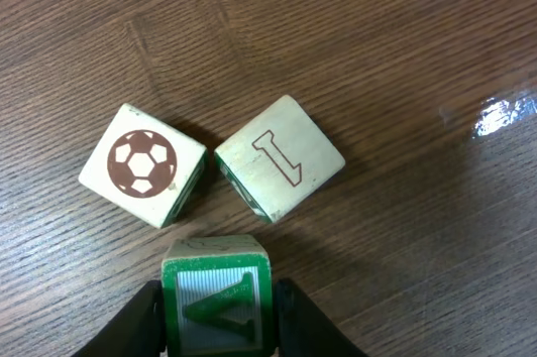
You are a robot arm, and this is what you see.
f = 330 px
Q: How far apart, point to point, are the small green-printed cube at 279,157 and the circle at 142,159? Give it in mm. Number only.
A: 42
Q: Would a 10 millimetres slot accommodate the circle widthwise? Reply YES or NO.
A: NO.
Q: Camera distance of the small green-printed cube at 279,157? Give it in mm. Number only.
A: 102
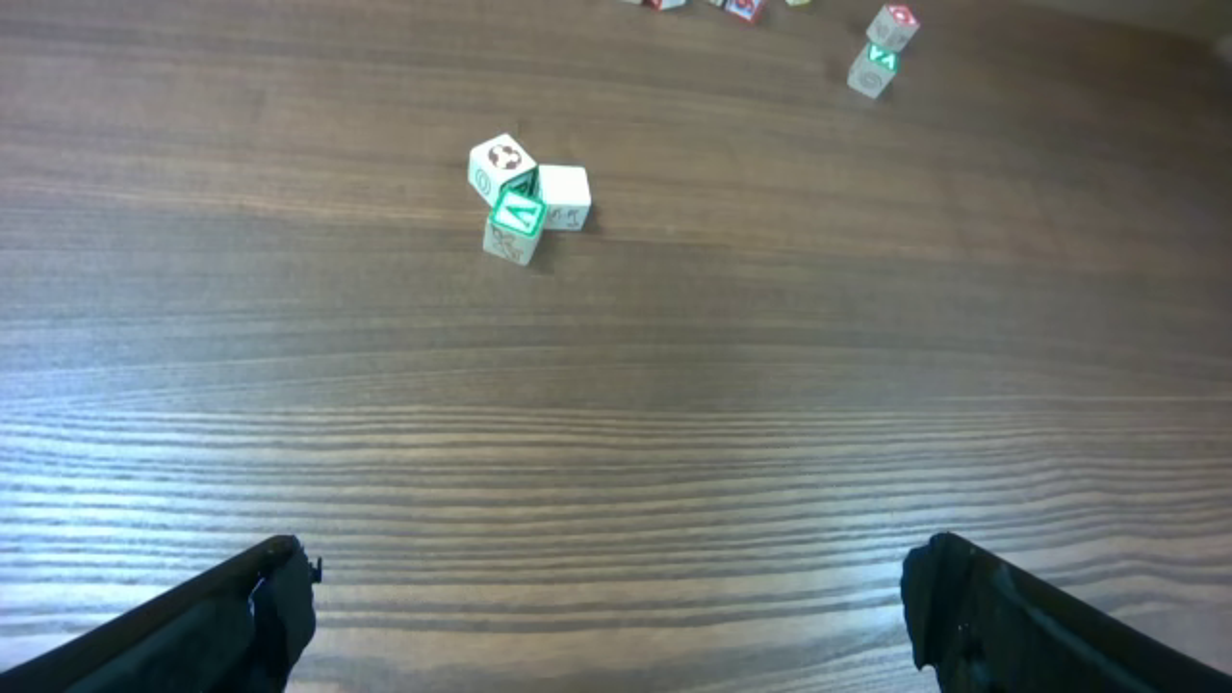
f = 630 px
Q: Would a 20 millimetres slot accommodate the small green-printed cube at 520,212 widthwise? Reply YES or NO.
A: NO.
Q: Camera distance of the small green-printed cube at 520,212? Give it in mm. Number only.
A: 372
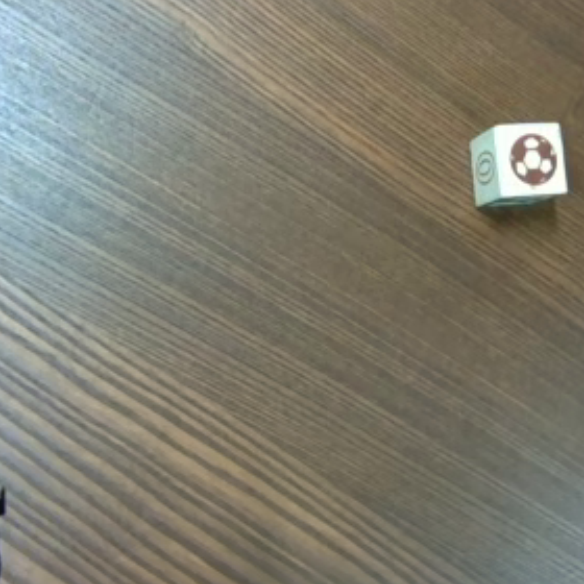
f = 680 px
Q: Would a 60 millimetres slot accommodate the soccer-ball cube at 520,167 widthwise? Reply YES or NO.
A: YES.
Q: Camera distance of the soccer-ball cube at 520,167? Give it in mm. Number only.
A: 277
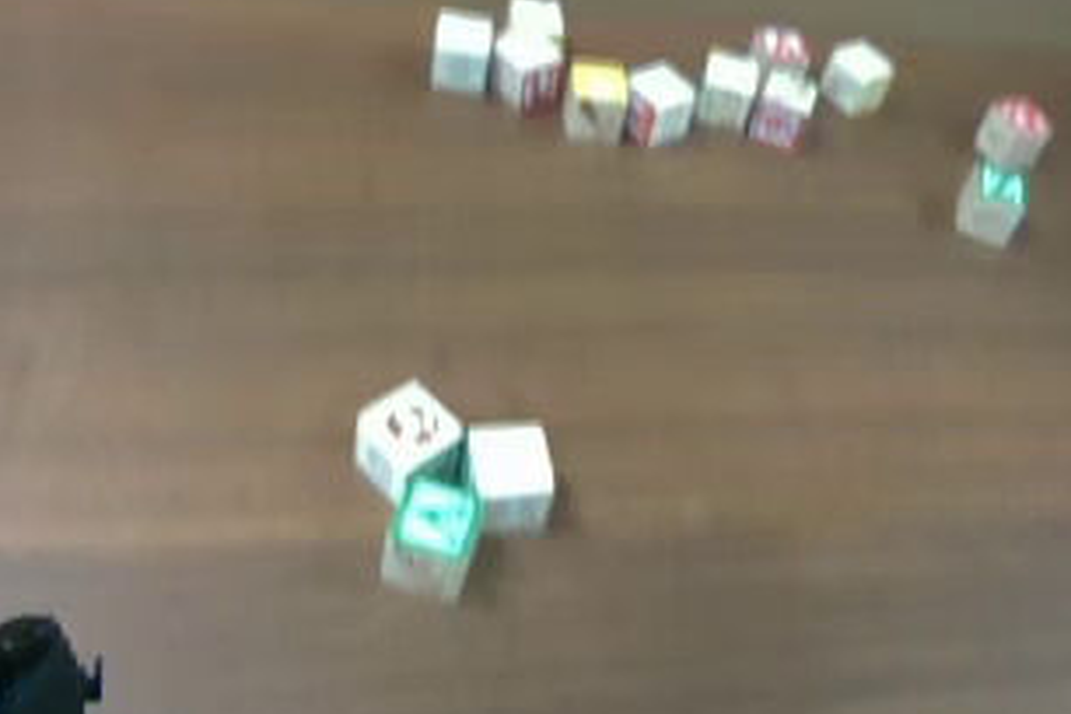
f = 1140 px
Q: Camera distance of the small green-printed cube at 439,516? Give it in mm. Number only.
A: 414
